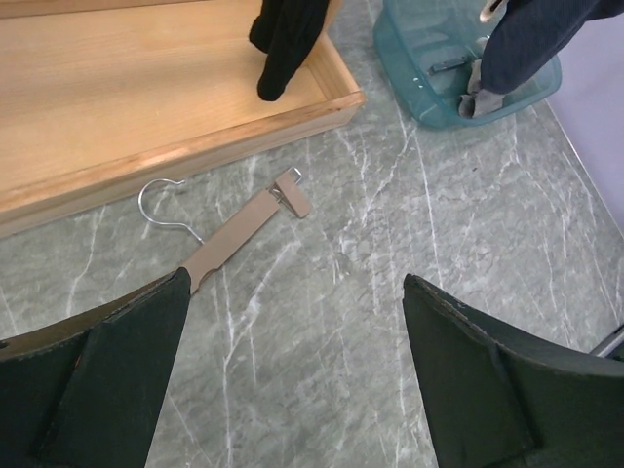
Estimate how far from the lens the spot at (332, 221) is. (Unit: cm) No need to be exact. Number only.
47

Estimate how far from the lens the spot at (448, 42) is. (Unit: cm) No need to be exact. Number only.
68

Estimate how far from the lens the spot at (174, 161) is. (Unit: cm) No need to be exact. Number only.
37

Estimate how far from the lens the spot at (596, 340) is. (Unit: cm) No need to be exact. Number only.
59

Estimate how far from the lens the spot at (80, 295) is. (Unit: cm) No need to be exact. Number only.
35

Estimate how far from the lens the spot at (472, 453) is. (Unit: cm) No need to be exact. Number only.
9

